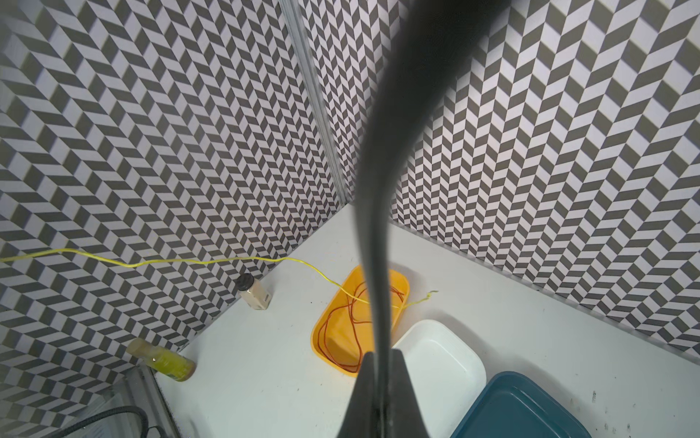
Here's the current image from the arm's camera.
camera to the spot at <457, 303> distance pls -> 0.618 metres
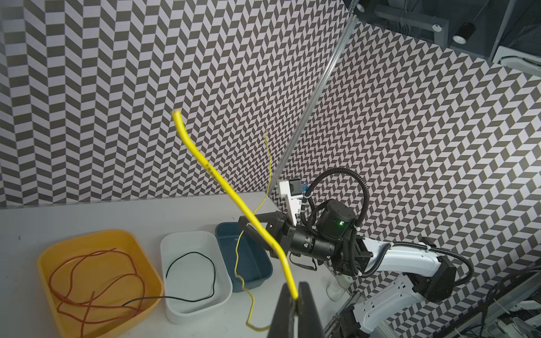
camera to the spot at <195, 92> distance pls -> 0.615 metres
